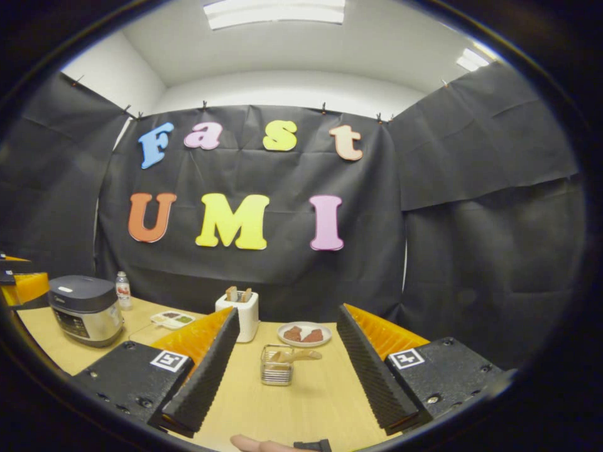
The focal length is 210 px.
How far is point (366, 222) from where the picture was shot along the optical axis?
3.427 ft

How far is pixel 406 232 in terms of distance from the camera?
1019 mm

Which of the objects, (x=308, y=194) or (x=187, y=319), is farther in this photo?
(x=308, y=194)

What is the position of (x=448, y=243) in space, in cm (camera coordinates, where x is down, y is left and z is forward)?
(8.0, -64.8, 72.2)

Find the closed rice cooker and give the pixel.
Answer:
(84, 309)

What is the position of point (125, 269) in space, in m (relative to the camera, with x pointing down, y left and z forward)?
(0.274, 0.969, 0.796)

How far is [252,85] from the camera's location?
1.208m

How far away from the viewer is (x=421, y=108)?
0.797m

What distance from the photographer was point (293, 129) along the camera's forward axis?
1.136m

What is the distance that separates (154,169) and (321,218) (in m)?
1.026

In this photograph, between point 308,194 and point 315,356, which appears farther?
point 308,194

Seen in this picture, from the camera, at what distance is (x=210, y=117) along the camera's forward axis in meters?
1.075

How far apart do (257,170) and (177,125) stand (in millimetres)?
720

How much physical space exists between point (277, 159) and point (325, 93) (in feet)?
2.882

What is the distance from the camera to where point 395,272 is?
984 mm

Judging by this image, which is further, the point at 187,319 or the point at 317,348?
the point at 187,319

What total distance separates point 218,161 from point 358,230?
878 millimetres

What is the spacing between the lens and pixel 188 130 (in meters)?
1.028
